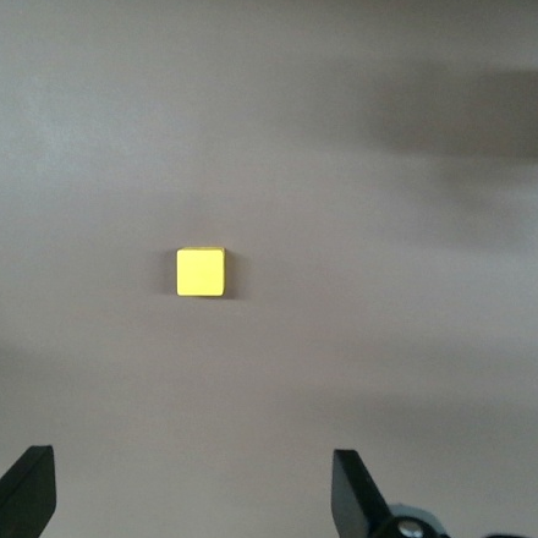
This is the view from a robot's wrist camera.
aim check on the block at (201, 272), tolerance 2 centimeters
No.
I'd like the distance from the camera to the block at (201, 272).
51.2 centimeters.
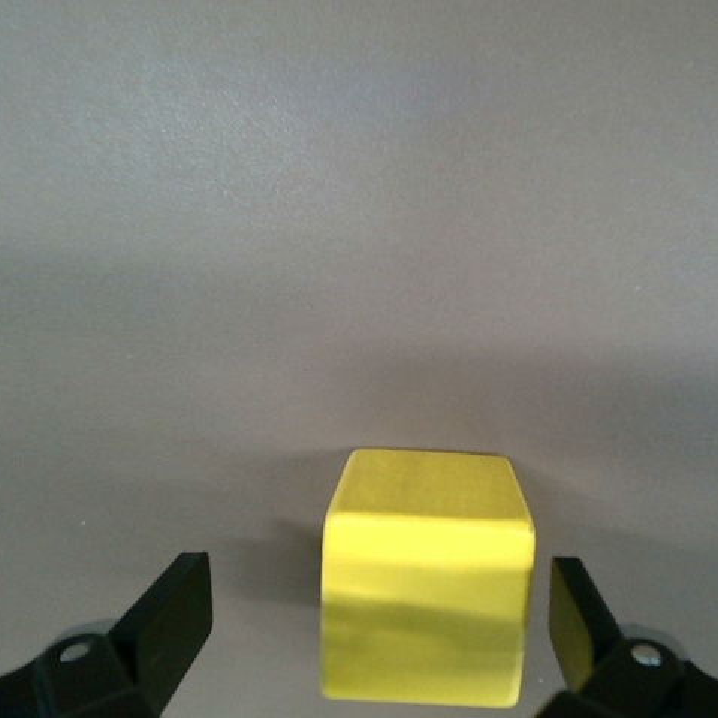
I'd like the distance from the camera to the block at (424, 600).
13.5 centimeters.
